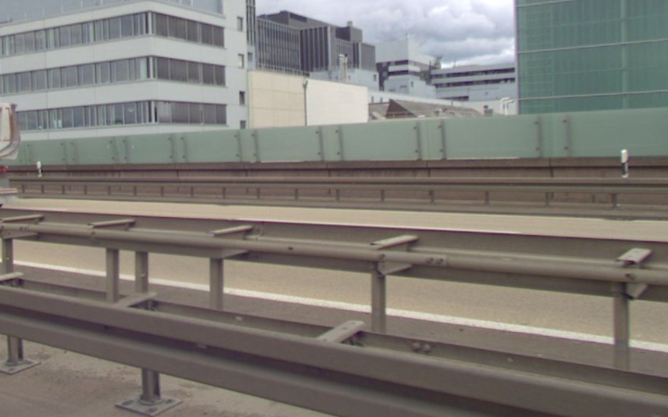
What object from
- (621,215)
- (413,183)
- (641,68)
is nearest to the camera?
(621,215)

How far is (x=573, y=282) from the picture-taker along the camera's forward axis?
454 cm

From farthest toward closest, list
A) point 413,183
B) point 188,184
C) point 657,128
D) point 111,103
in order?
1. point 111,103
2. point 188,184
3. point 413,183
4. point 657,128

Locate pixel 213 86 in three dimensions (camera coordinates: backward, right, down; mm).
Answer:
(-69421, -11361, -11101)

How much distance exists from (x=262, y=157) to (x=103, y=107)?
44.6 meters

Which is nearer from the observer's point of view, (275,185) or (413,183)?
(413,183)

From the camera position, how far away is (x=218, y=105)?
70.7m

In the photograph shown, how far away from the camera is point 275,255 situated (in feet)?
18.4

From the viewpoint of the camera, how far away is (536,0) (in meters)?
46.6

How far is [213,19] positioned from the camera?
69270mm

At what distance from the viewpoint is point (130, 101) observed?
61785 mm

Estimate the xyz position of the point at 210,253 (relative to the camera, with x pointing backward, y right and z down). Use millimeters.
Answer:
(-5871, -977, 348)

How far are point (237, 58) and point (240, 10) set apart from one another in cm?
501

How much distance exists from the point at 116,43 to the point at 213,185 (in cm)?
4429

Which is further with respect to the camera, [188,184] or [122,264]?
[188,184]

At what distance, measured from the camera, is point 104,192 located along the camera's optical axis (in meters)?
26.8

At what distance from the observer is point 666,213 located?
52.0 ft

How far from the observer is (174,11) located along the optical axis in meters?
63.5

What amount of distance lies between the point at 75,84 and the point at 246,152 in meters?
46.5

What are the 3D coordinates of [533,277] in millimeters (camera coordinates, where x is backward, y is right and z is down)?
(-4661, 1110, 379)

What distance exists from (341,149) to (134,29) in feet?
149

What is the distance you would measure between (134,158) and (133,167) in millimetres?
380

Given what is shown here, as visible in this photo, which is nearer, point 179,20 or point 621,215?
point 621,215
